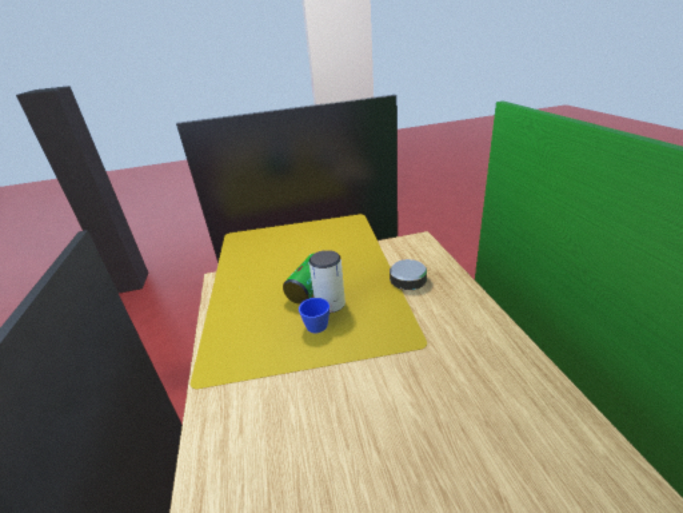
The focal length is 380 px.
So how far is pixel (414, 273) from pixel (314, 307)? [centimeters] 24cm.
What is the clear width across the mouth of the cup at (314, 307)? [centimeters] 6cm.
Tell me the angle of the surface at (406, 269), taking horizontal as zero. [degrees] 0°.
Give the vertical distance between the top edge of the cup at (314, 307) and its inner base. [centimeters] 4cm.
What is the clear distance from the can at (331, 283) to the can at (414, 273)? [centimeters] 12cm.
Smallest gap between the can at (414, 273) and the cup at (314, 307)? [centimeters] 18cm.
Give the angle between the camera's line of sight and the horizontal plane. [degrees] 31°.
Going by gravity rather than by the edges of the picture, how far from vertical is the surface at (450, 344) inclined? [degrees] 90°.
